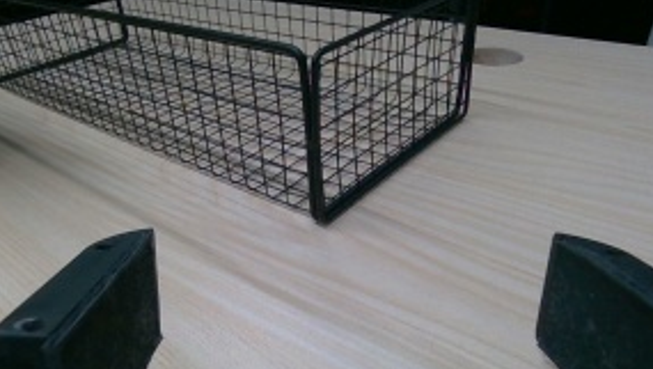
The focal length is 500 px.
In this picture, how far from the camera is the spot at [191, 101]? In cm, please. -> 35.7
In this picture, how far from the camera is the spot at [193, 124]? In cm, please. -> 32.4
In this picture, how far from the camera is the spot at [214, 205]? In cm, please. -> 24.5
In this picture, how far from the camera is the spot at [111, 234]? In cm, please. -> 22.5
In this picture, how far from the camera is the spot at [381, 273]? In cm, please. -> 19.8
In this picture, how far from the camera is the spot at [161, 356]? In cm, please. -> 16.5
